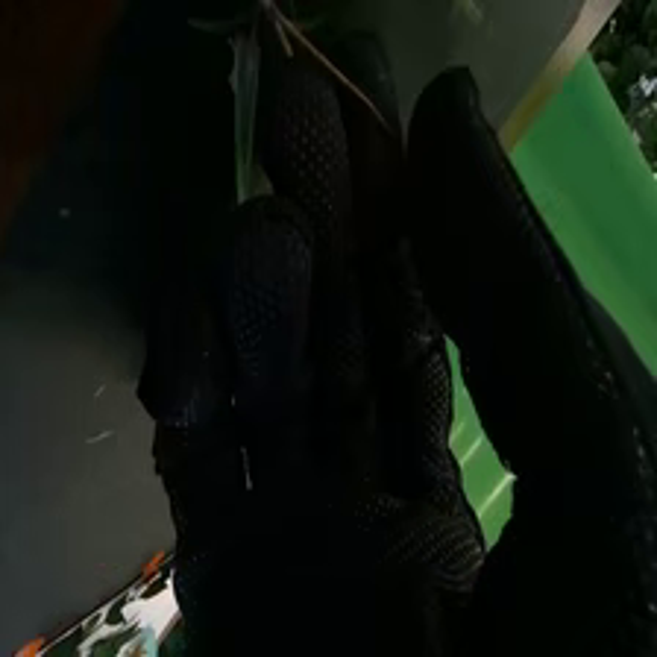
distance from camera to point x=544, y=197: 129.2 centimeters.
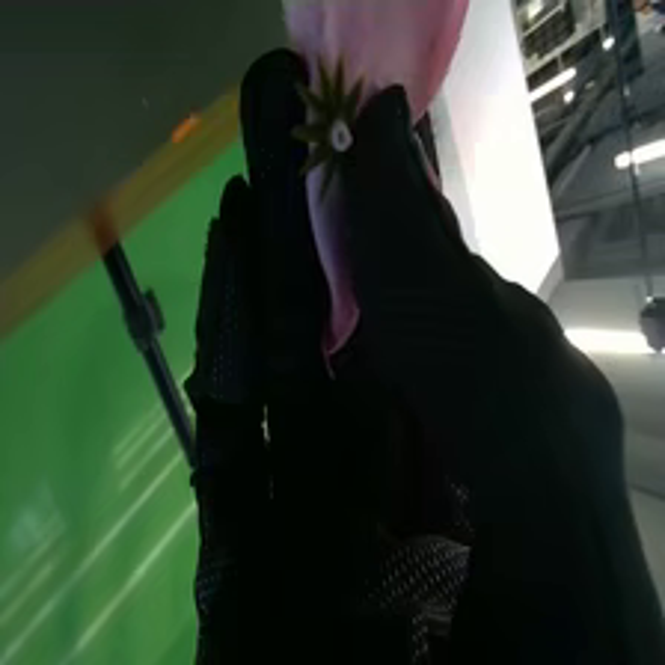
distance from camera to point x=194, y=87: 24.6 centimeters.
